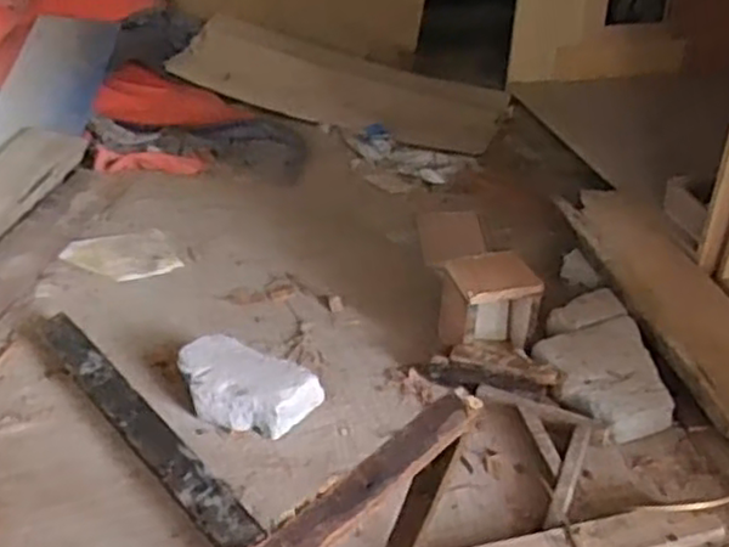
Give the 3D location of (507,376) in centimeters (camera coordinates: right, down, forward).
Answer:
(21.7, 15.6, 125.5)

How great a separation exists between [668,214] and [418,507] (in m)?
1.012

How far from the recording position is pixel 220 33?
7.543 feet

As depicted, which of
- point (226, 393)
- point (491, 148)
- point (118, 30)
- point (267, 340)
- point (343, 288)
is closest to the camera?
point (226, 393)

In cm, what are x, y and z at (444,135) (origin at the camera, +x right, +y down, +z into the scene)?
(19.8, -34.2, 204.9)

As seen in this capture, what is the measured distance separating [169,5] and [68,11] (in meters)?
0.285

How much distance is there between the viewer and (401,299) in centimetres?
149.0

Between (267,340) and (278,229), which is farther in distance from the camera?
(278,229)

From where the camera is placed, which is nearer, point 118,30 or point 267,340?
point 267,340

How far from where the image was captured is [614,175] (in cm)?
176.5

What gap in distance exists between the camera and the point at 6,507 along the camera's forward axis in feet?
3.604

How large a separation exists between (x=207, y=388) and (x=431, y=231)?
0.650 m

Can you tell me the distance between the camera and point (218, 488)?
1.057 m

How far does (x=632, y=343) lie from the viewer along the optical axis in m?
1.273

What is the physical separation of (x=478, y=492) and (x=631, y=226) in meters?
0.709

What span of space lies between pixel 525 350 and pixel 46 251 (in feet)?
3.018

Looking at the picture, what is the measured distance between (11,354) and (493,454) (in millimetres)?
786

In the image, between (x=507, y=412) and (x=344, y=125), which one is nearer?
(x=507, y=412)

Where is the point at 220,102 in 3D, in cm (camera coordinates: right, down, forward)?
(-38.4, -45.6, 222.3)

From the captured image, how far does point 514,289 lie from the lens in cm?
124.6

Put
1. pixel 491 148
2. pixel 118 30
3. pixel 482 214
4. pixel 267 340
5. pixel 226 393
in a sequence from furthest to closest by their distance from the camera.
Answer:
pixel 118 30
pixel 491 148
pixel 482 214
pixel 267 340
pixel 226 393

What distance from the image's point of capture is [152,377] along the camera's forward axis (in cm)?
129.4

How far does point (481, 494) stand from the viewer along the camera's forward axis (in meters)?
1.129
